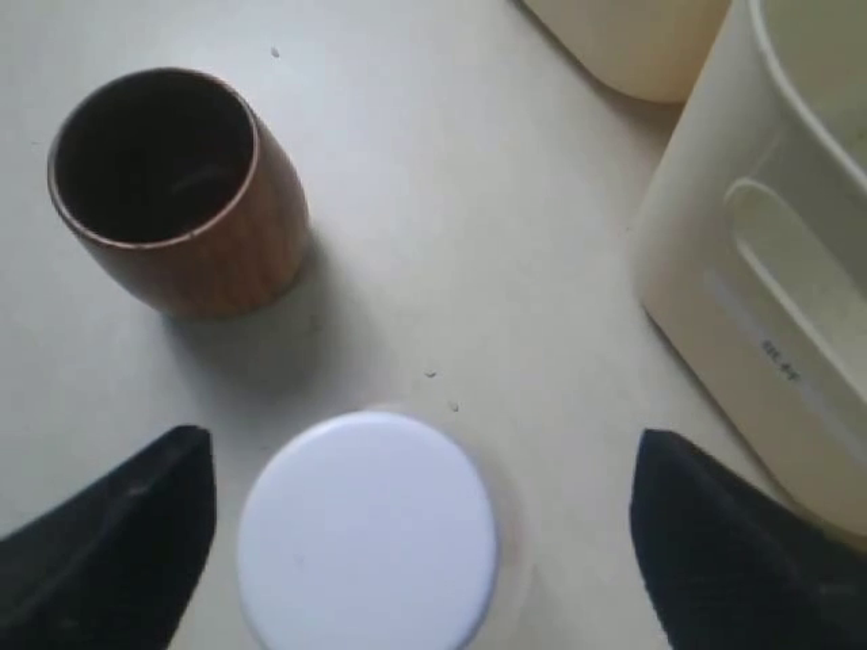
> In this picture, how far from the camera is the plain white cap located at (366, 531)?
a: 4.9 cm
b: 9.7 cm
b
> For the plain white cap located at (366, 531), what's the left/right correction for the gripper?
0.9 cm to the left
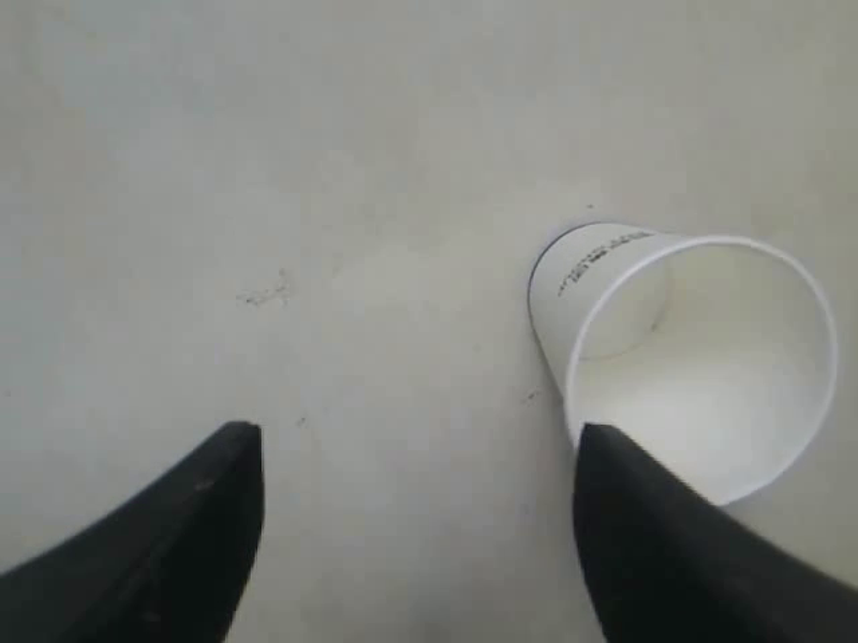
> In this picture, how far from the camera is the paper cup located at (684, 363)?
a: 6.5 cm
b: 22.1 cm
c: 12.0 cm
b
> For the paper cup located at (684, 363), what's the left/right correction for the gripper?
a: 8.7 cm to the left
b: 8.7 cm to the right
b
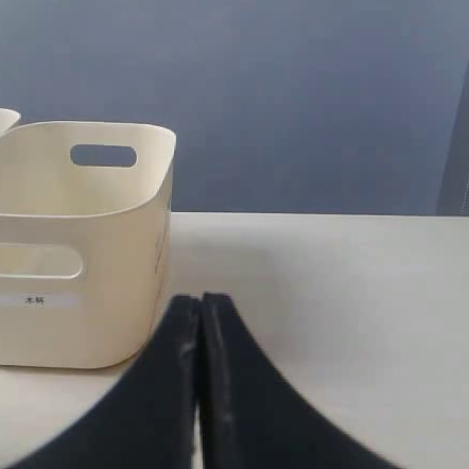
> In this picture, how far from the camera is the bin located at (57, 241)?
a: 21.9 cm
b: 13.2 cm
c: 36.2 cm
c
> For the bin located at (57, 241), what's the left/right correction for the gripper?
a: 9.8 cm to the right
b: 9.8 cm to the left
b
